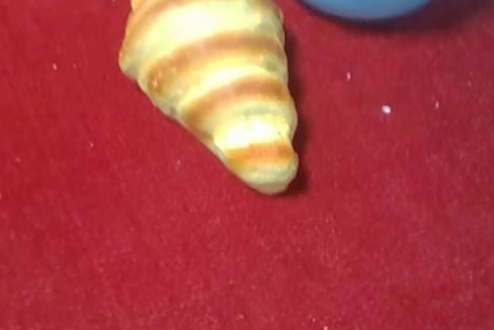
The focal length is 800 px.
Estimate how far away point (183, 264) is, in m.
0.354
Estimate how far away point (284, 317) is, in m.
0.342
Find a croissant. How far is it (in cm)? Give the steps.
Location: (204, 37)
Endpoints: (172, 118), (274, 3)
Apparent size = sqrt((274 - 172)^2 + (118 - 3)^2) = 154 px
Physical size ≈ 7.2 cm
Depth = focal length * physical size / apparent size = 800 * 7.2 / 154 = 37.4 cm
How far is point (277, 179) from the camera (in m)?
0.357
